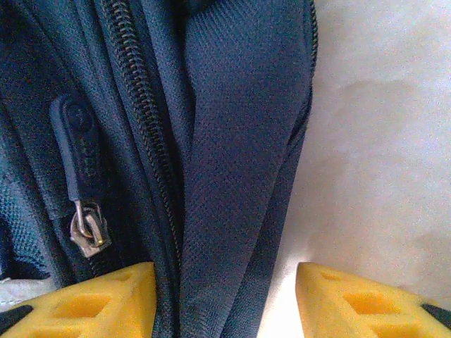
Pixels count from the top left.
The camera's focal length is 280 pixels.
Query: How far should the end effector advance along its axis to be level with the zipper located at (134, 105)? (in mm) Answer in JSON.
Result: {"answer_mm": 15}
